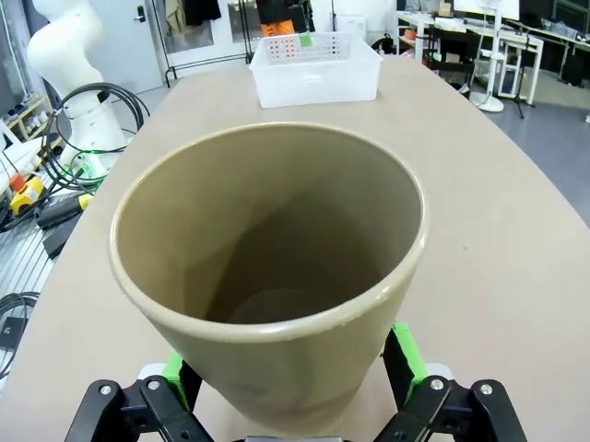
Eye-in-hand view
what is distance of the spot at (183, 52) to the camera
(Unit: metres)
3.541 m
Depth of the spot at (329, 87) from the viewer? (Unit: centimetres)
50.6 cm
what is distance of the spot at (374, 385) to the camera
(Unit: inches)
7.7 in
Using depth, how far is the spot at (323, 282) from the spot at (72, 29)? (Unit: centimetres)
71.7 cm
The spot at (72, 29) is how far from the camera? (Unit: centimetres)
47.7 cm
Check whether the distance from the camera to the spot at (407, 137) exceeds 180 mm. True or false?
True
